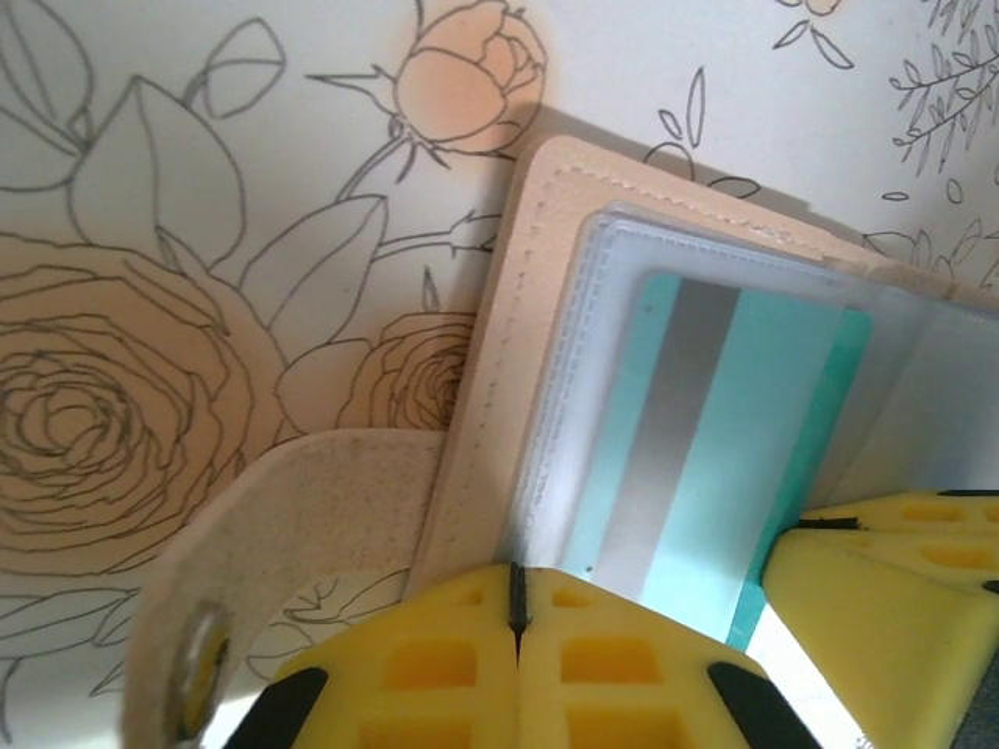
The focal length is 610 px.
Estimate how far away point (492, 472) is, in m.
0.086
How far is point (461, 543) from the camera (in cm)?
8.8
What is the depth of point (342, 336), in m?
0.073
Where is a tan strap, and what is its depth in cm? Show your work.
Position in the image: (331, 503)
Endpoints: (126, 671), (439, 432)
Size in pixels = √((439 - 126)² + (671 - 432)²) = 394 px
Real size ≈ 4.8 cm
Depth = focal length × real size / size in pixels = 610 × 4.8 / 394 = 7.4 cm
